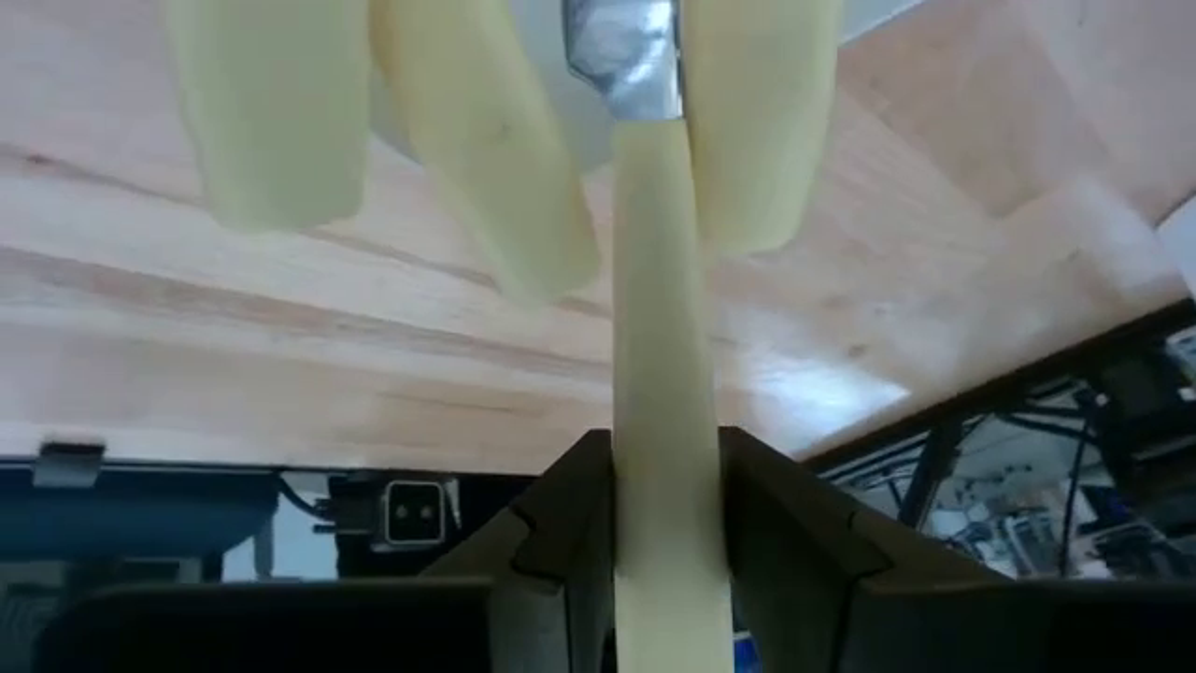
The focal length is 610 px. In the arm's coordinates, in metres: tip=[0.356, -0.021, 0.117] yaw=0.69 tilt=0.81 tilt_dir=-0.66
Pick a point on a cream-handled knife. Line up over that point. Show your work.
Cream-handled knife: at (621, 30)
Where the gripper would land: (540, 14)
Error right in the image: about 0.007 m
Error up in the image: about 0.038 m (measured parallel to the ground, though from here the point appears below the landing spot)
Image right, in the arm's axes = (cos(yaw), sin(yaw)) = (cos(0.69), sin(0.69)) = (0.771, 0.637)
Image up, in the arm's axes = (-sin(yaw), cos(yaw)) = (-0.637, 0.771)
Move = error right * image right + error up * image up = 0.007 * (0.771, 0.637) + 0.038 * (-0.637, 0.771) = (-0.019, 0.034) m
Goal = tip + move = (0.356, -0.021) + (-0.019, 0.034) = (0.337, 0.013) m
Distance to move = sqrt((-0.019)^2 + 0.034^2) = 0.039 m
Lined up to begin with (within 0.02 m)? 0.039 >= 0.02, so no
